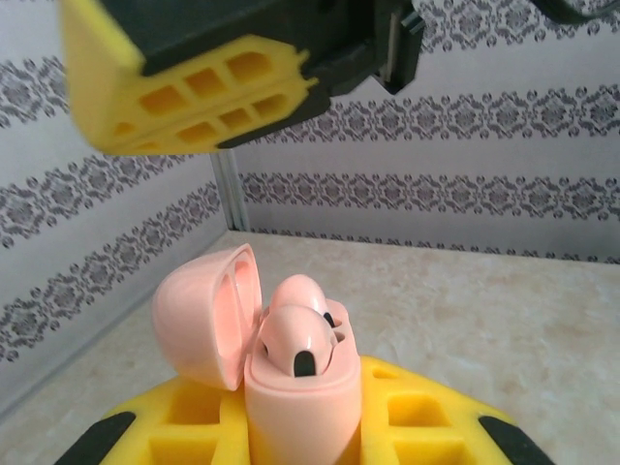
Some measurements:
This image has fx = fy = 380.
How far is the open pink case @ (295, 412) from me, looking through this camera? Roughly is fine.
Around 2 inches
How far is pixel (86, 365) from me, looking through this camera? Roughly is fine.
Around 20 inches
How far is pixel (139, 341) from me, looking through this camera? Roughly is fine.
Around 21 inches
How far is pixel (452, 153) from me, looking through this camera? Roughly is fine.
Around 25 inches
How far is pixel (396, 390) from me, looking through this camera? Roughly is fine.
Around 3 inches
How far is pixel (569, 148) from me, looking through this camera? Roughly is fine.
Around 22 inches
